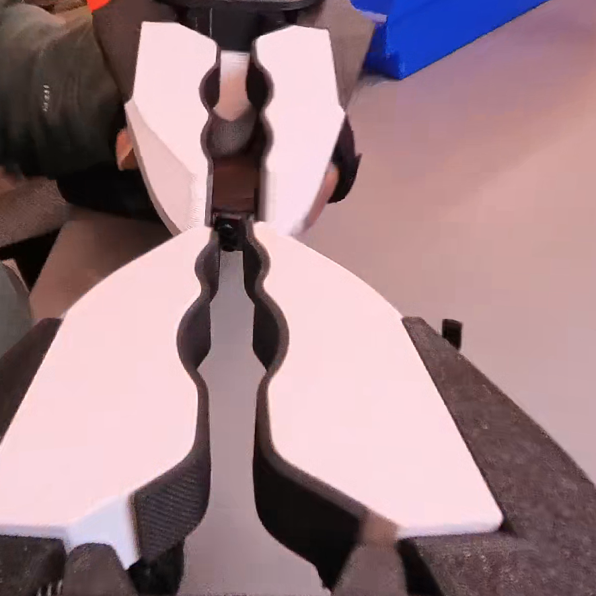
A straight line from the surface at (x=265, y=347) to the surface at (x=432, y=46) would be 38.9 centimeters long.
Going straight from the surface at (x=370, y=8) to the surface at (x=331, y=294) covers 52.9 centimeters.
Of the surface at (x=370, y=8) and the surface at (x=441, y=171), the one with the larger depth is the surface at (x=370, y=8).
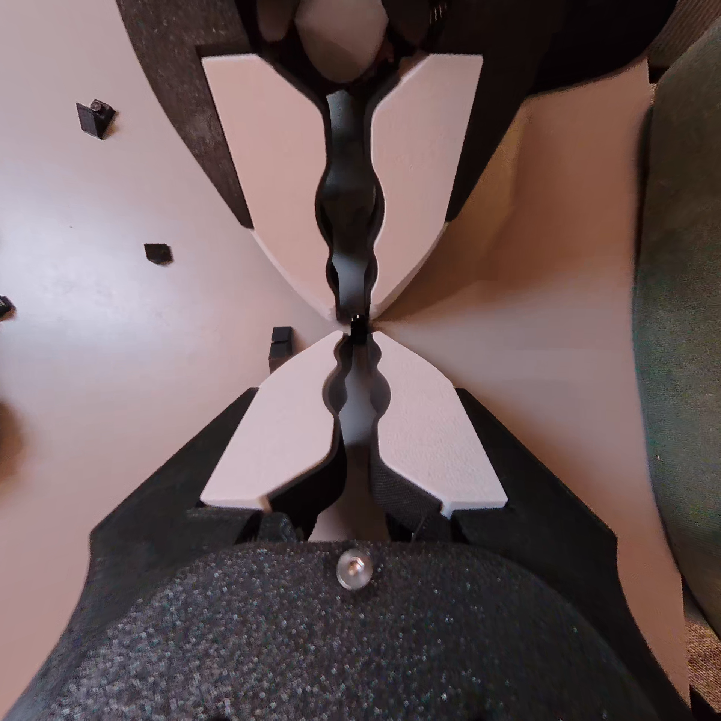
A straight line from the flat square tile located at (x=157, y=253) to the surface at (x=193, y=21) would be 9.9 centimeters long.
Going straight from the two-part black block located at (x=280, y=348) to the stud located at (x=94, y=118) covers 13.6 centimeters.
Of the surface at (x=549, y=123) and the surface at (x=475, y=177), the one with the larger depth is the surface at (x=549, y=123).
